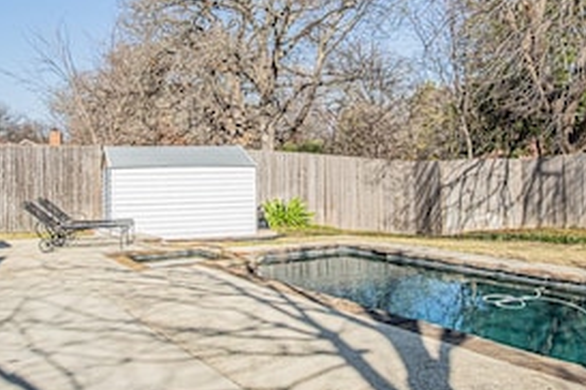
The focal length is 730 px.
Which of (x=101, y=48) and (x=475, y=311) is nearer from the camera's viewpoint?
(x=475, y=311)

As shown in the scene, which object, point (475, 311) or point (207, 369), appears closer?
point (207, 369)

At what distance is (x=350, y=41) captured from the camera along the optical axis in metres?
22.2

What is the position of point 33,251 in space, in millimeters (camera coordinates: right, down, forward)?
(-3944, 843, 11136)

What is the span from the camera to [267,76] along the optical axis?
868 inches

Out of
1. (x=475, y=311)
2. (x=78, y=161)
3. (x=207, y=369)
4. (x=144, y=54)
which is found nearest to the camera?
(x=207, y=369)

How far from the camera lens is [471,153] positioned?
18.5 meters

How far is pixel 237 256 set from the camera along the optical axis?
35.9ft

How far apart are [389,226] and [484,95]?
3.86 meters

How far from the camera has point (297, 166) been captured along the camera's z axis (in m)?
17.2

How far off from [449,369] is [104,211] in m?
11.1

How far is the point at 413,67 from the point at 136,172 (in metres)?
10.7

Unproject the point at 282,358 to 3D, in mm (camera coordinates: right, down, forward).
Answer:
(-71, 1065, 4877)

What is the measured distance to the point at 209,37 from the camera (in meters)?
21.5

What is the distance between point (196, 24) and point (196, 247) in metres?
11.7

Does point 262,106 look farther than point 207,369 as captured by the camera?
Yes

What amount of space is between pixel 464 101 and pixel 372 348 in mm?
13581

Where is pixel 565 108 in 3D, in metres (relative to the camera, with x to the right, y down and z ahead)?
(5.39, -1.74, 14.35)

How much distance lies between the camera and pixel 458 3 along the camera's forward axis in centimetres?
1449

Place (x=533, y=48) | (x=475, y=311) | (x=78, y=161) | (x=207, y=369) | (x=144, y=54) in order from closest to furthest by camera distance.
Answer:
(x=207, y=369), (x=475, y=311), (x=533, y=48), (x=78, y=161), (x=144, y=54)

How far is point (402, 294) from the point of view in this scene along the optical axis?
9627 millimetres

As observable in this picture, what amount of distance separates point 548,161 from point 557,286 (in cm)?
655

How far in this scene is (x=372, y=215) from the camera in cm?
1772
